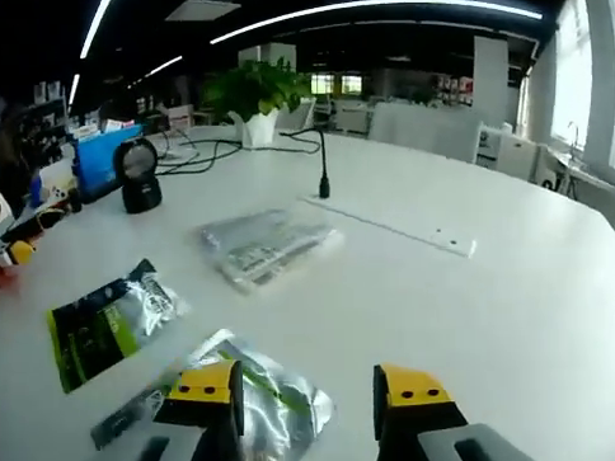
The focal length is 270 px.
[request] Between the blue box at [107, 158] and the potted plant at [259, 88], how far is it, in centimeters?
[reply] 50.4
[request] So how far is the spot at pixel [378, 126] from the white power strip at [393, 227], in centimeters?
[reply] 77.8
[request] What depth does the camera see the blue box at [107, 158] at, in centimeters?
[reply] 60.1
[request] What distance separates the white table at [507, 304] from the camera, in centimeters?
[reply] 22.4
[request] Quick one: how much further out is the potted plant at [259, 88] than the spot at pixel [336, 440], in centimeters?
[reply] 60.1
